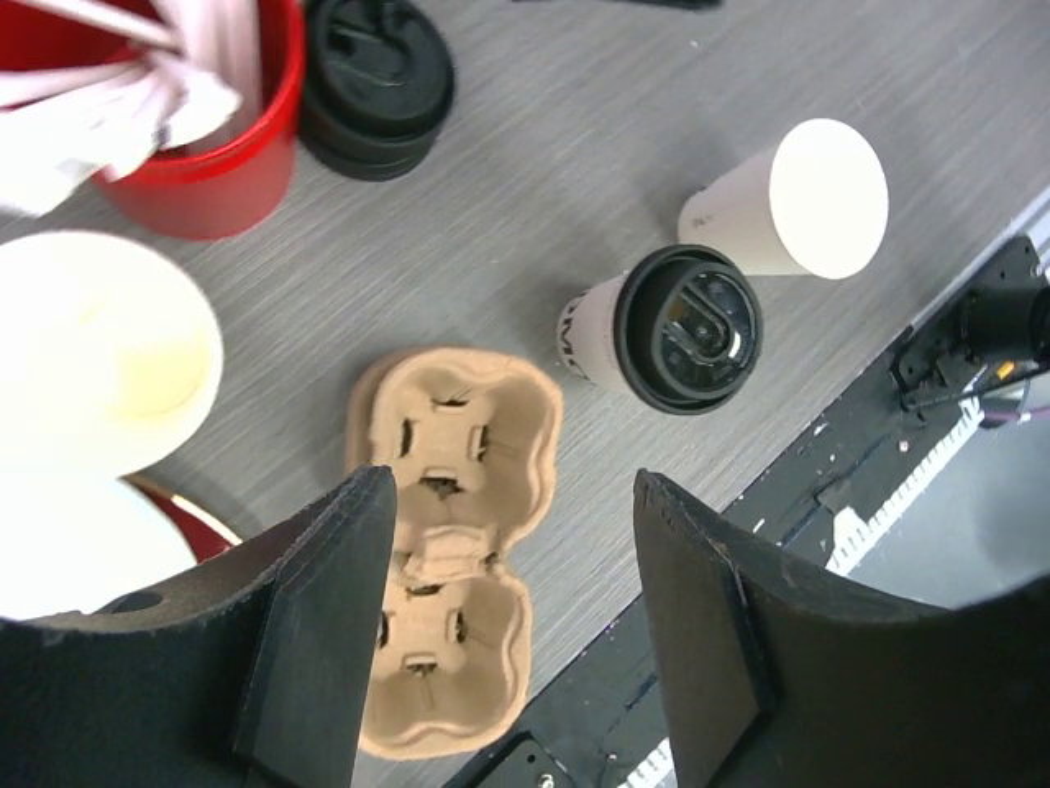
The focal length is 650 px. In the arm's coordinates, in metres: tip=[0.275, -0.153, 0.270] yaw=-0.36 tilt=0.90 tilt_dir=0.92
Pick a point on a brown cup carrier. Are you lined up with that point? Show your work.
Brown cup carrier: pixel (465, 422)
Where the gripper would land if lowered straight down: (392, 425)
Offset right in the image: about 0.049 m
Offset up in the image: about -0.003 m
Image right, in the arm's axes = (cos(yaw), sin(yaw)) = (cos(-0.36), sin(-0.36)) = (0.936, -0.352)
Image up, in the arm's axes = (-sin(yaw), cos(yaw)) = (0.352, 0.936)
Move = offset right * image right + offset up * image up = 0.049 * (0.936, -0.352) + (-0.003) * (0.352, 0.936) = (0.045, -0.020) m
New position = tip + move = (0.275, -0.153) + (0.045, -0.020) = (0.320, -0.173) m
Distance to move = sqrt(0.045^2 + (-0.020)^2) = 0.049 m
Lined up (within 0.02 m)? 0.049 >= 0.02, so no
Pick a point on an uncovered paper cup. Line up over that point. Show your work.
Uncovered paper cup: pixel (110, 337)
Where the gripper would land if lowered straight down: (392, 425)
Offset right in the image: about -0.131 m
Offset up in the image: about 0.042 m
Image right, in the arm's axes = (cos(yaw), sin(yaw)) = (cos(-0.36), sin(-0.36)) = (0.936, -0.352)
Image up, in the arm's axes = (-sin(yaw), cos(yaw)) = (0.352, 0.936)
Move = offset right * image right + offset up * image up = -0.131 * (0.936, -0.352) + 0.042 * (0.352, 0.936) = (-0.108, 0.085) m
New position = tip + move = (0.275, -0.153) + (-0.108, 0.085) = (0.167, -0.068) m
Distance to move = sqrt((-0.108)^2 + 0.085^2) = 0.137 m
Lined up before moving (within 0.02 m)? 0.137 >= 0.02, so no
